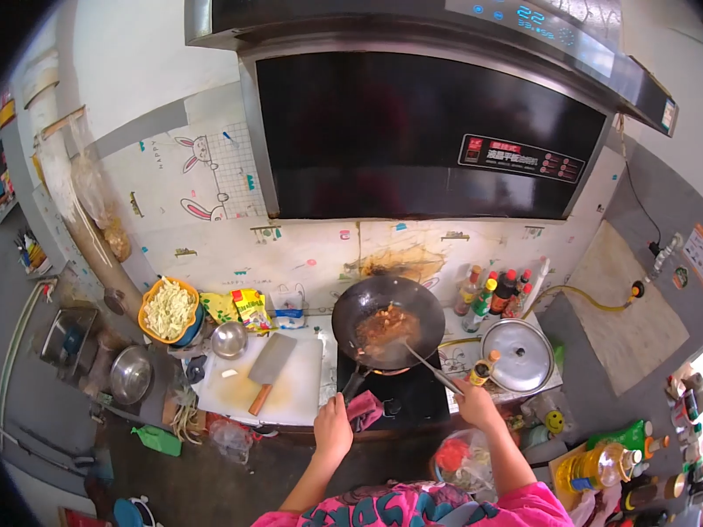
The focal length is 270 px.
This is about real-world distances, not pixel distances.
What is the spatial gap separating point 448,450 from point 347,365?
0.547 metres

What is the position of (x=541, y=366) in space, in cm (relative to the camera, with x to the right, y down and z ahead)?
(62.2, 33.5, 68.6)

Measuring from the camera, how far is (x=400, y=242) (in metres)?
0.812

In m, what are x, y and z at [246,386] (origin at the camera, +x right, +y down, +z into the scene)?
(-0.369, 0.412, 0.812)

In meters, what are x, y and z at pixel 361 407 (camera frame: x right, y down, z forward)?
(0.021, 0.382, 0.649)

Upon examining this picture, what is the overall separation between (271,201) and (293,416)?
622 millimetres

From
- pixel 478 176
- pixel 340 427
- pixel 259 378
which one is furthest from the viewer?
pixel 478 176

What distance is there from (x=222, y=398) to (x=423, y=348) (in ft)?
2.270

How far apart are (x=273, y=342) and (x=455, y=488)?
2.609 ft

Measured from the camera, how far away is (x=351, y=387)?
582 millimetres

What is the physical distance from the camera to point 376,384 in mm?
1144

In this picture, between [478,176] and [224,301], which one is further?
[478,176]

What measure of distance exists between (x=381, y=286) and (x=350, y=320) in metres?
0.137

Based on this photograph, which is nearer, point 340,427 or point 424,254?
point 340,427

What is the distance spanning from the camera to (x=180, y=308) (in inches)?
31.93

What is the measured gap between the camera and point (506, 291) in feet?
2.987

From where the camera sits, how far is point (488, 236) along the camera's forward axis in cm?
79.7

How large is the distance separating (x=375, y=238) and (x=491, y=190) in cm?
105.4

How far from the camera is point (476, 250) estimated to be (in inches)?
33.02

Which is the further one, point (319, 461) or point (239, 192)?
point (239, 192)

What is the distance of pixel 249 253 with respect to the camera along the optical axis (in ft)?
2.674

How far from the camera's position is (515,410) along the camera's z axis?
40.87 inches

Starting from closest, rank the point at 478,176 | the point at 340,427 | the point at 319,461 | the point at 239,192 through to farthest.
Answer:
the point at 319,461 < the point at 340,427 < the point at 239,192 < the point at 478,176
